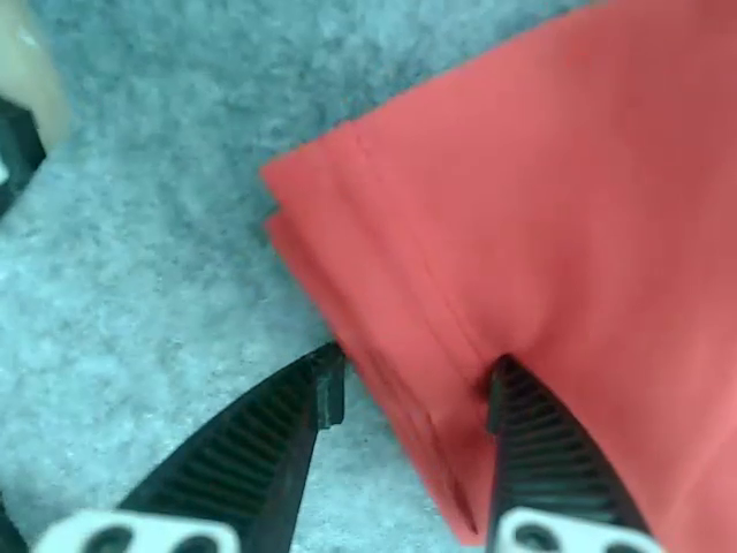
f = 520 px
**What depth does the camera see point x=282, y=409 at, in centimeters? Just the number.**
10.0

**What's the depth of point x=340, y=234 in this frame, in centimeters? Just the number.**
10.4

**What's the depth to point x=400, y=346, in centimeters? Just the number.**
11.5

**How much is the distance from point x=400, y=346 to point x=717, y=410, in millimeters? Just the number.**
73

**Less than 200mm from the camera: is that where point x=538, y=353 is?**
Yep.

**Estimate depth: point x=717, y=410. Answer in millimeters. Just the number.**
117

